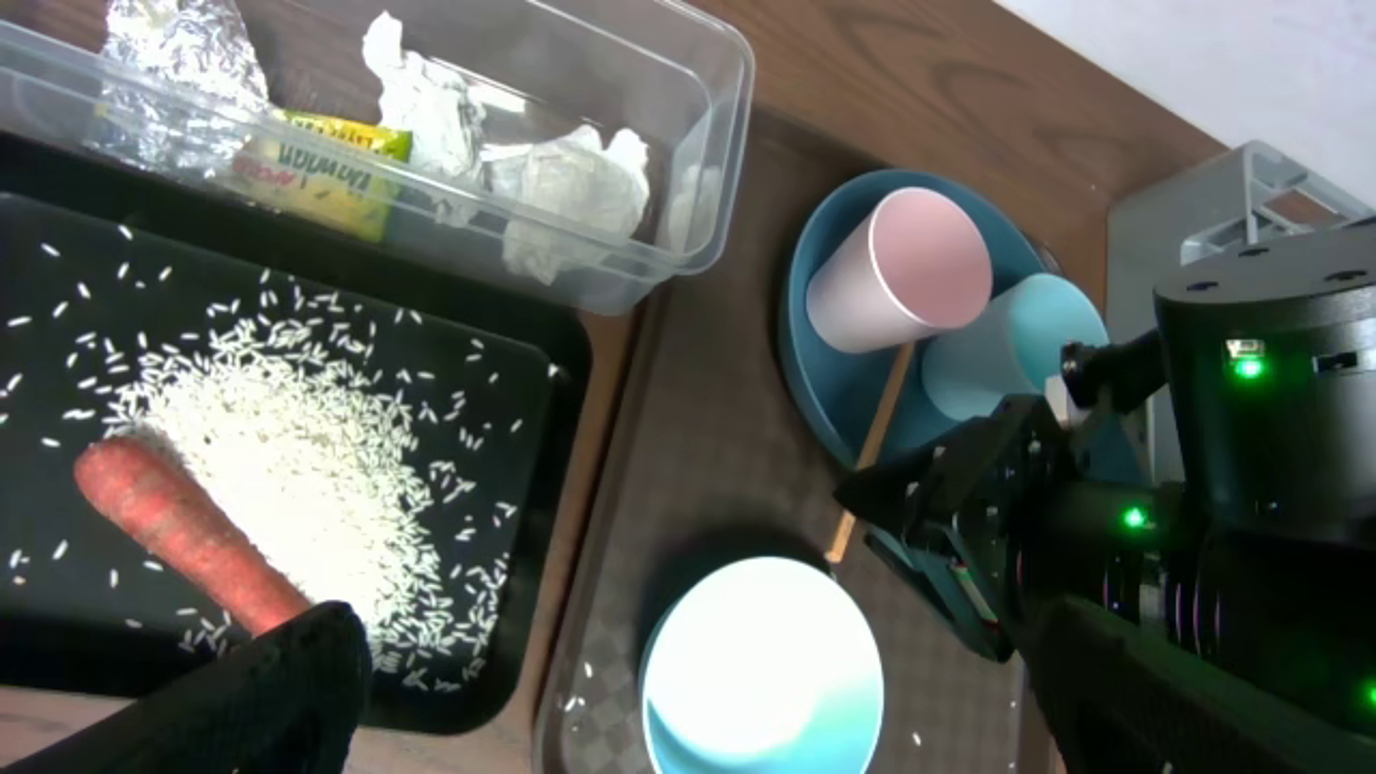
The actual length of the pink cup is close to 9.7cm.
The depth of the chopstick is 36.6cm.
The pink cup has a width of 6.9cm.
